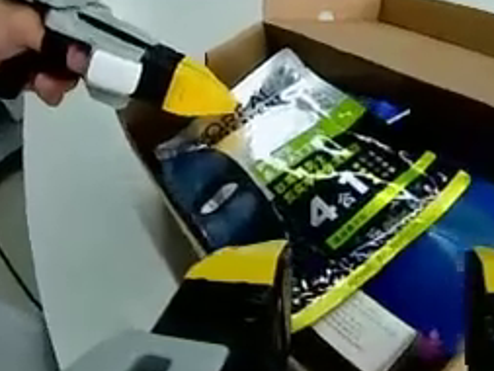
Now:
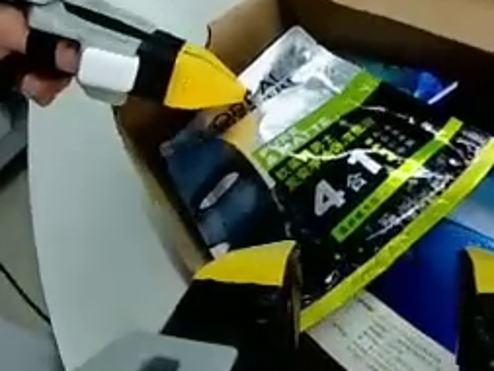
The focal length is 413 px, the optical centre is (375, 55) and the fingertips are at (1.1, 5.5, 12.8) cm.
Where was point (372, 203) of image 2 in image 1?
[360, 219]
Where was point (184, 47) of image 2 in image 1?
[183, 60]
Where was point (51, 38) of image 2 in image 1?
[65, 39]
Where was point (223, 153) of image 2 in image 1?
[219, 163]
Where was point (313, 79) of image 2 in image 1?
[300, 99]
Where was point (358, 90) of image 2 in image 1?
[343, 116]
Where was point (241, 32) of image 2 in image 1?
[234, 60]
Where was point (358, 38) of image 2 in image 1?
[334, 71]
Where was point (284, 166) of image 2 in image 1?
[281, 181]
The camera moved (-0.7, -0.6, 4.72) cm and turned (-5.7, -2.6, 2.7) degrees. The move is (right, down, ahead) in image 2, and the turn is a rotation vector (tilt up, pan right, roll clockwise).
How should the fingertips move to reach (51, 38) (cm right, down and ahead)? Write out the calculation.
Match in image 1: (65, 39)
Lens distortion: too large to triangulate
Depth ≈ 16.4 cm
Right of the camera ≈ -16.6 cm
Down from the camera ≈ -0.9 cm
Offset = (right, down, depth) − fingertips = (-16.6, -0.9, 16.4) − (1.1, 5.5, 12.8) = (-17.7, -6.4, 3.6) cm
Between the fingers? no
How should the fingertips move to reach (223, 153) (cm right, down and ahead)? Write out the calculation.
Match in image 1: (219, 163)
Lens distortion: too large to triangulate
Depth ≈ 19.2 cm
Right of the camera ≈ -7.6 cm
Down from the camera ≈ 4.9 cm
Offset = (right, down, depth) − fingertips = (-7.6, 4.9, 19.2) − (1.1, 5.5, 12.8) = (-8.7, -0.6, 6.4) cm
Between the fingers? no
